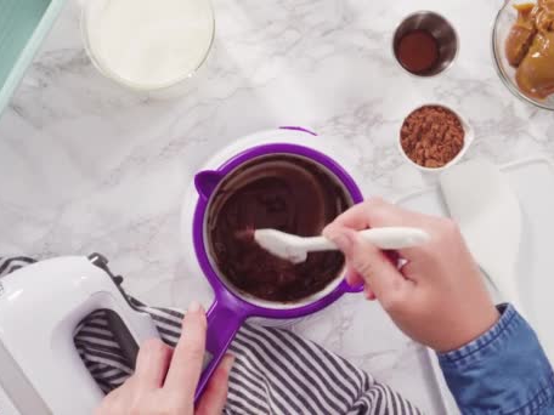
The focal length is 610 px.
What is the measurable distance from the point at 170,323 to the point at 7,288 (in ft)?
0.59

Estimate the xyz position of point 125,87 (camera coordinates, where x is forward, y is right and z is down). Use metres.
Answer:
(0.74, -0.18, -0.14)

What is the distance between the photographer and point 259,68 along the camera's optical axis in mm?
749

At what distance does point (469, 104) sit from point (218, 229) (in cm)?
36

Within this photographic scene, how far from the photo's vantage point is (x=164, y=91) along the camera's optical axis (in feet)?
2.32

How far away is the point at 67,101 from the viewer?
29.1 inches

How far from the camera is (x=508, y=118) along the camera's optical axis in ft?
2.48

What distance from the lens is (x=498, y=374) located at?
0.57 m

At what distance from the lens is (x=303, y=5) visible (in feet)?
2.45

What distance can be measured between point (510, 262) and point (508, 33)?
0.91 feet

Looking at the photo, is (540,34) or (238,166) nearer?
(238,166)

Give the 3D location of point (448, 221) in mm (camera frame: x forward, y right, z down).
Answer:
(544, 154, 12)

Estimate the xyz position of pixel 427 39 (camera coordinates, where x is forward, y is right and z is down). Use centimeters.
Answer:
(74, 18, -21)

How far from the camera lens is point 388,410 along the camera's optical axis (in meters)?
0.69

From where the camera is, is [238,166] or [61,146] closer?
[238,166]

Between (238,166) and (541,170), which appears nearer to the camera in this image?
(238,166)

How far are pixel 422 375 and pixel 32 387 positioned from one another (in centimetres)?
44

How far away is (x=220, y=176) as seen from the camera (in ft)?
1.88

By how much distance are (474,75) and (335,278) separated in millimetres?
341

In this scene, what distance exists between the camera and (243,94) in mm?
748

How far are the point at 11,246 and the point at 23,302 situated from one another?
0.20m
